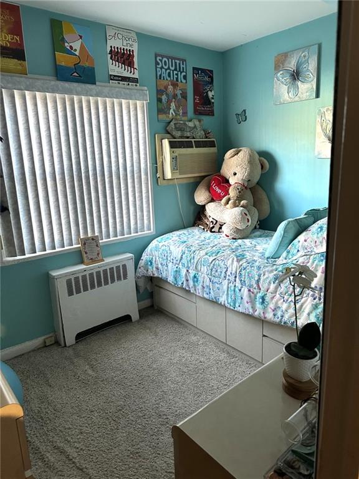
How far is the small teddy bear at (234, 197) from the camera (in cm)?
317.2
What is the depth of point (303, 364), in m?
1.088
